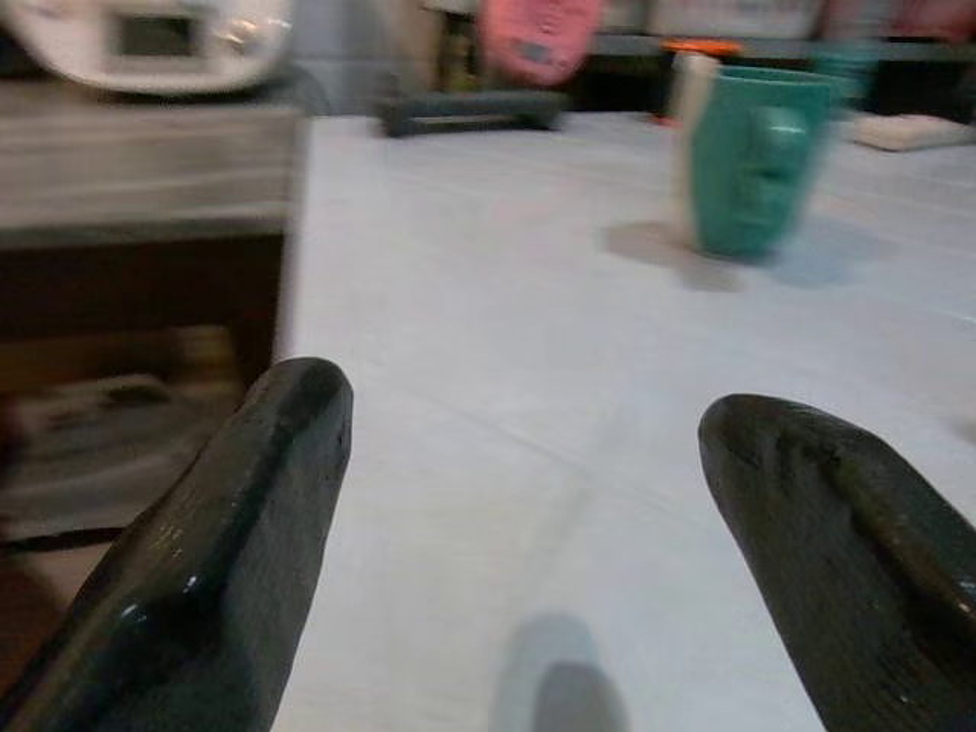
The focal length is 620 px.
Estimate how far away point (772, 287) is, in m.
0.323
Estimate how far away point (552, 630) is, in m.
0.150
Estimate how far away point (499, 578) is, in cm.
16.2
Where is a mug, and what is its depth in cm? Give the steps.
Position in the image: (755, 153)
Endpoints: (681, 150), (815, 172)
Apparent size = sqrt((815 - 681)^2 + (172 - 150)^2) = 136 px
True size: about 6.8 cm
Depth = focal length * true size / apparent size = 620 * 6.8 / 136 = 31.0 cm
